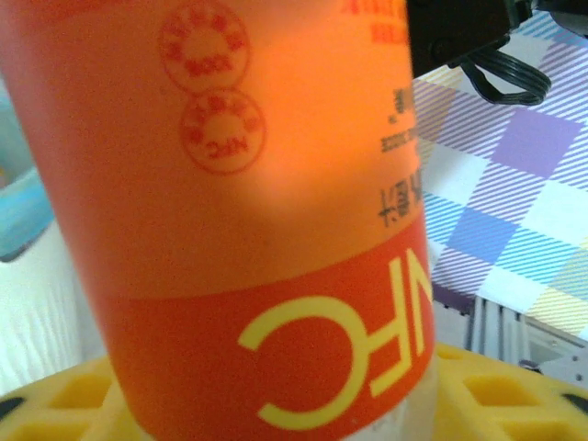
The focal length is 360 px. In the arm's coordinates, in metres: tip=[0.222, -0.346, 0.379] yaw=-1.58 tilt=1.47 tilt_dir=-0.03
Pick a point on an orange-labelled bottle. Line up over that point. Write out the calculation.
Orange-labelled bottle: pixel (223, 144)
Spot straight below the gripper: (291, 358)
Gap right in the picture ~ -0.019 m
Gap up in the picture ~ -0.019 m (as if seen from straight overhead; perspective puts the point's pixel above the landing spot)
Picture right, in the arm's axes = (cos(yaw), sin(yaw)) = (cos(-1.58), sin(-1.58)) = (-0.009, -1.000)
Picture up, in the arm's axes = (-sin(yaw), cos(yaw)) = (1.000, -0.009)
Move = gap right * picture right + gap up * picture up = -0.019 * (-0.009, -1.000) + (-0.019) * (1.000, -0.009) = (-0.019, 0.019) m
New position = tip + move = (0.222, -0.346) + (-0.019, 0.019) = (0.203, -0.327) m
Distance to move = sqrt((-0.019)**2 + 0.019**2) = 0.027 m
Lined up before the move (within 0.02 m)? 0.027 >= 0.02, so no
